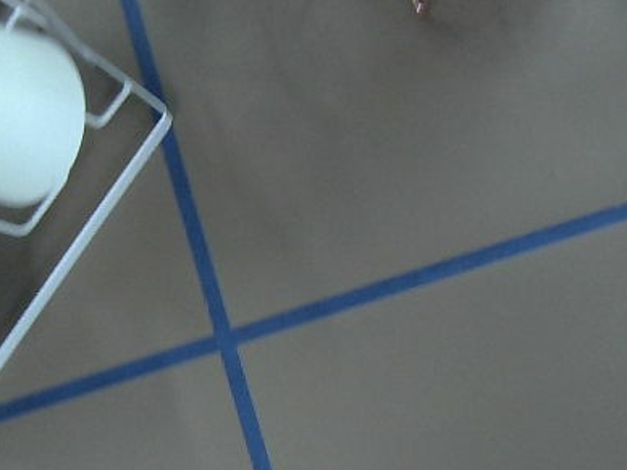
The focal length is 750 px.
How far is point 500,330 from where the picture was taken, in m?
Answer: It's about 0.417 meters away.
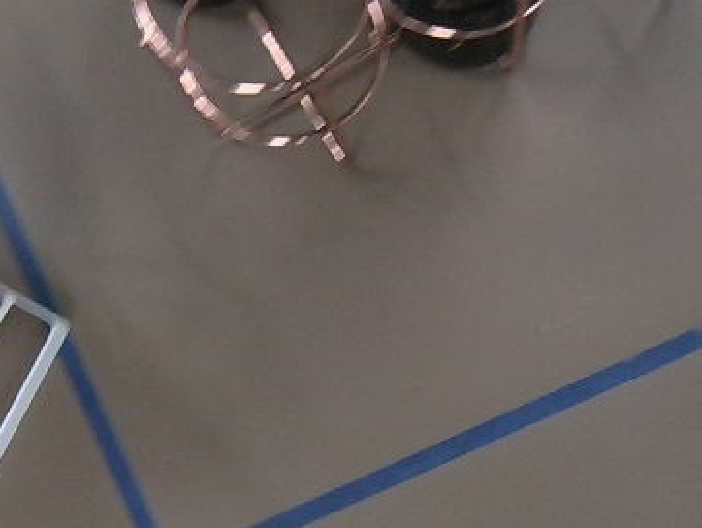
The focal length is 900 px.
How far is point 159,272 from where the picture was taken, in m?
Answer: It's about 0.429 meters away.
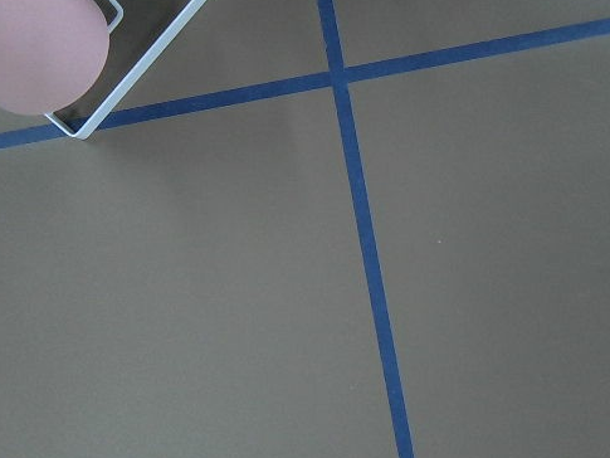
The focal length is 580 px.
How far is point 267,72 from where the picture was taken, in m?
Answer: It's about 0.379 meters away.
